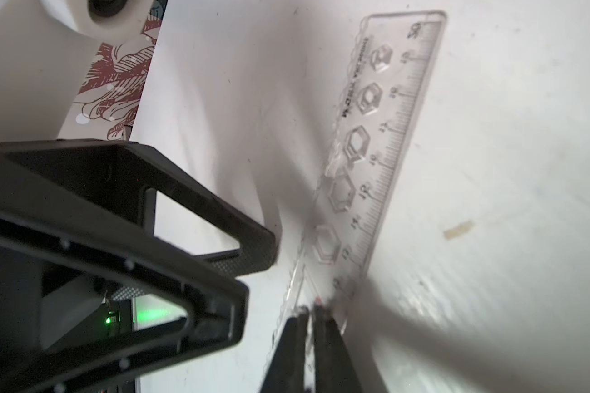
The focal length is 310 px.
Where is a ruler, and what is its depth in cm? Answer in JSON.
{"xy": [399, 39], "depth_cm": 9.3}
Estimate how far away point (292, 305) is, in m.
0.12
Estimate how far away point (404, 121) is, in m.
0.09
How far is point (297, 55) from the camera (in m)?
0.14
